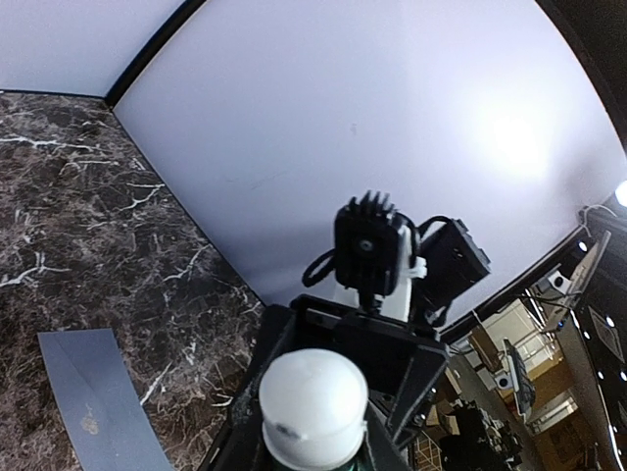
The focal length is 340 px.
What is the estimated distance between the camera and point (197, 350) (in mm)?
496

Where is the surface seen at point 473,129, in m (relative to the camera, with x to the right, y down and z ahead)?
(0.356, -0.227, 0.626)

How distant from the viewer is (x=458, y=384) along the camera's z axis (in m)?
3.381

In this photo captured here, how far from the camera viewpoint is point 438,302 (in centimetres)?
25.1

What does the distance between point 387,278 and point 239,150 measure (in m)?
0.636

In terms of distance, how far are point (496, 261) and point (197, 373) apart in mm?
653

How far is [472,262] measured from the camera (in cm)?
23.3

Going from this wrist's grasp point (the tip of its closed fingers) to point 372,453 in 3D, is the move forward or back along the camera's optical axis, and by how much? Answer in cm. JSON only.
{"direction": "back", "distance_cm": 2.8}

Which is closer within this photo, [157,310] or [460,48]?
[157,310]

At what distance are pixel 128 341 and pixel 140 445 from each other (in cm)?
14.4

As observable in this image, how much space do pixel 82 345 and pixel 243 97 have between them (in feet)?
1.969

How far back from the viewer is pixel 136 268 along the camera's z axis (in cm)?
49.7

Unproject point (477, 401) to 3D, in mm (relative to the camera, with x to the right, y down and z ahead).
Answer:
(2042, 1951, 3299)

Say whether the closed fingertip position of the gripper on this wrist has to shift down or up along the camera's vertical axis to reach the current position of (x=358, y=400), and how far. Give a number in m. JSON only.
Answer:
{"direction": "up", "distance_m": 0.023}

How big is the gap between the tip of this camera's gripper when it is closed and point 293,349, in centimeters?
12.4

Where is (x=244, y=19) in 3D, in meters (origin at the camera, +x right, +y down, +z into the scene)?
(-0.142, -0.507, 0.665)

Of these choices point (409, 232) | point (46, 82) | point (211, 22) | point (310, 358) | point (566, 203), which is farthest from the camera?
point (211, 22)

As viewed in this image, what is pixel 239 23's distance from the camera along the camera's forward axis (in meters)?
0.670

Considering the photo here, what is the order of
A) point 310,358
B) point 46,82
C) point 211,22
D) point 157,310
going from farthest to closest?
1. point 211,22
2. point 46,82
3. point 157,310
4. point 310,358

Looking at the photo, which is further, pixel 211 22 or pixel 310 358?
pixel 211 22

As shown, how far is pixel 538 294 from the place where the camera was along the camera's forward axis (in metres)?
0.677

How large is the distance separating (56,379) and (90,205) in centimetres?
30.8

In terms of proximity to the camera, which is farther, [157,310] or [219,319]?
[219,319]

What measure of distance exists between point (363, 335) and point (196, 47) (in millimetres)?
788

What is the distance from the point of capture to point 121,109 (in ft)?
2.561

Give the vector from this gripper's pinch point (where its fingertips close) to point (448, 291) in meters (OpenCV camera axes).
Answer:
(0.109, -0.011, 0.153)

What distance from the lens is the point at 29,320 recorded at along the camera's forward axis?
11.49 inches
